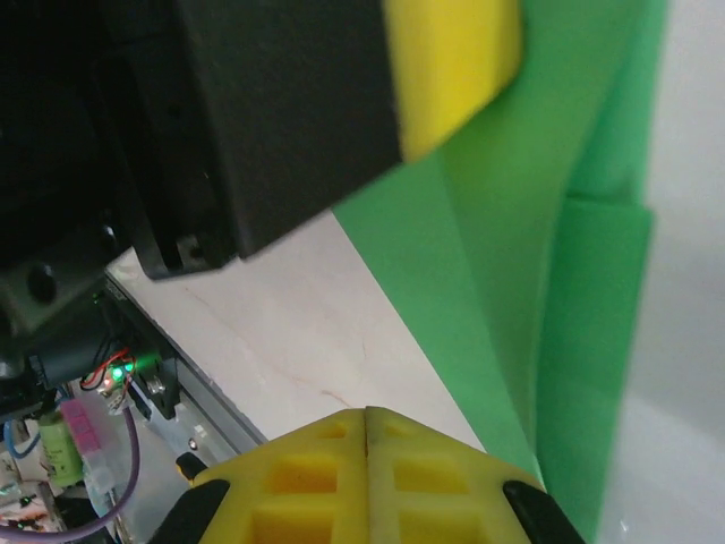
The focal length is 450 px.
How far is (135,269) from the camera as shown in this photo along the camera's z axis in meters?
0.320

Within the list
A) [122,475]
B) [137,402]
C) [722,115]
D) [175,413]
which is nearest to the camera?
[722,115]

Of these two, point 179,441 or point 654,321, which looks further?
point 179,441

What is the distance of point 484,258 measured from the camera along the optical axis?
4.51 inches

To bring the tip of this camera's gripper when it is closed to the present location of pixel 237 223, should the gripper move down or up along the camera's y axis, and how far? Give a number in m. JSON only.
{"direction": "up", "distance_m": 0.042}

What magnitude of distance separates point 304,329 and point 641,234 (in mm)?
129

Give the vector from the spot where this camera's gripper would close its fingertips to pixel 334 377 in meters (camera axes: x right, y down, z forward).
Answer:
(-0.012, 0.009, 0.085)

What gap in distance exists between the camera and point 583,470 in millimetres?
111

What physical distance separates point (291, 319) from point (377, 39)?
0.137 metres

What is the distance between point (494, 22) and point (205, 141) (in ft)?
0.187

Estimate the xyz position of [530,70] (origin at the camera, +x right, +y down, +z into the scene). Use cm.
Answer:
(3.6, -4.2, 9.3)

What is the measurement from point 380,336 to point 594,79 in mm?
97

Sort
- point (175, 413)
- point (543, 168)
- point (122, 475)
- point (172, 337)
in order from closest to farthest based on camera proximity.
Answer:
point (543, 168) → point (172, 337) → point (175, 413) → point (122, 475)

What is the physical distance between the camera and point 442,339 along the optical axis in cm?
13.3

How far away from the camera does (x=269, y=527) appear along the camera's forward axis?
60 mm

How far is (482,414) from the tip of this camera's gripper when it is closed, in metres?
0.050

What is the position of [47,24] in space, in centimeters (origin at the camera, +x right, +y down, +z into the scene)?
(-4.6, -3.7, 6.5)

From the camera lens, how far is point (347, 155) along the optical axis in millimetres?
74

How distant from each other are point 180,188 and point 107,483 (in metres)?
0.732

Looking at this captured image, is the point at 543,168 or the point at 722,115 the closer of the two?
the point at 722,115

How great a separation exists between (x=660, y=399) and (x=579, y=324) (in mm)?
22

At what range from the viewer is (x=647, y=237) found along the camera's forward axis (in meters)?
0.087

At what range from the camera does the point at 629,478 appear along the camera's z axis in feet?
0.341

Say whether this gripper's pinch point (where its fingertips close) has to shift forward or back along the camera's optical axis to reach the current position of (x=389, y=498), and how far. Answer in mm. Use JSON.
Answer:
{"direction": "back", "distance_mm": 34}

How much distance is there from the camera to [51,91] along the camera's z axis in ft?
0.216

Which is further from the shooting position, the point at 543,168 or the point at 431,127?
the point at 543,168

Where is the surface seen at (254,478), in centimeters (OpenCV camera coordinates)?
(-1.5, 3.0, 6.4)
